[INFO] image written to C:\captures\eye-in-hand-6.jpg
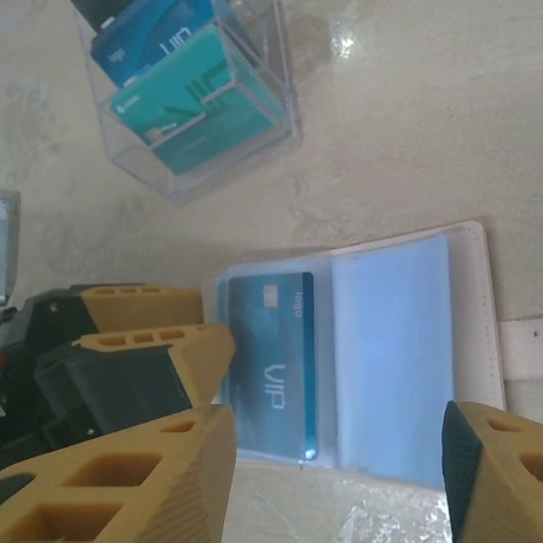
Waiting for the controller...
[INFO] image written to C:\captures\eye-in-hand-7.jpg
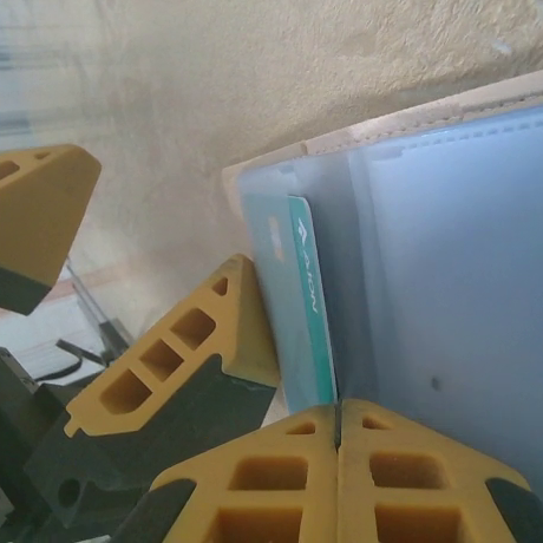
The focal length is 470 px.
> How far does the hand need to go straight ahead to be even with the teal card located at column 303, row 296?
2.2 cm.
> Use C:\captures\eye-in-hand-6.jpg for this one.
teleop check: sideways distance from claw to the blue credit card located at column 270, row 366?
Left by 3.5 cm.
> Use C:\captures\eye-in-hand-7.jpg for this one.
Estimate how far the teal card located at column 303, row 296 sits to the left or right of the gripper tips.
Left by 0.9 cm.
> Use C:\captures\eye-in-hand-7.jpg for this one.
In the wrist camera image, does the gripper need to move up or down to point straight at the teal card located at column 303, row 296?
Up.
